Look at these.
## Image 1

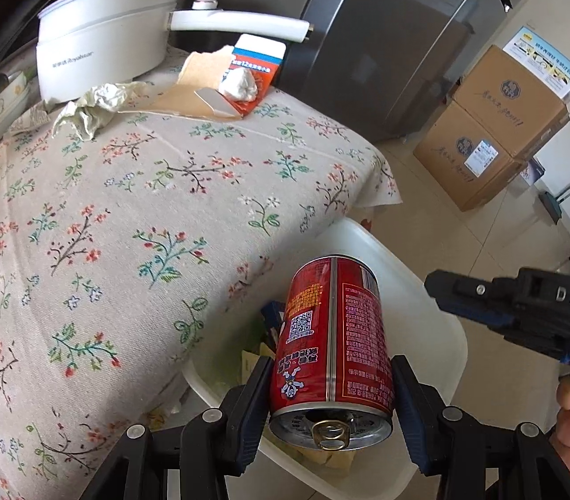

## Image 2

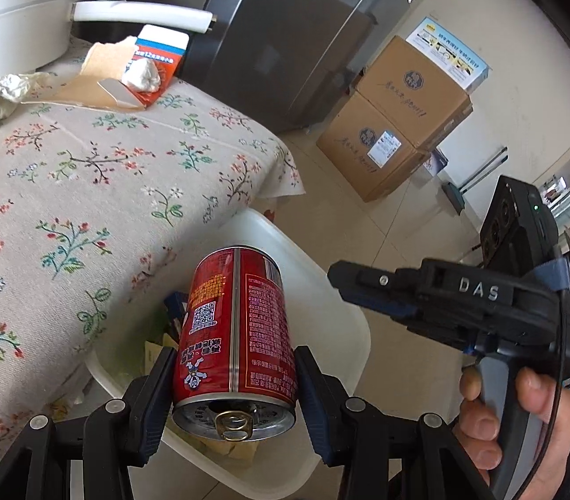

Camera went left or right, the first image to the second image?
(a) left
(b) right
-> b
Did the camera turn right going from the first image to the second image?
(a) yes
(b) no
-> a
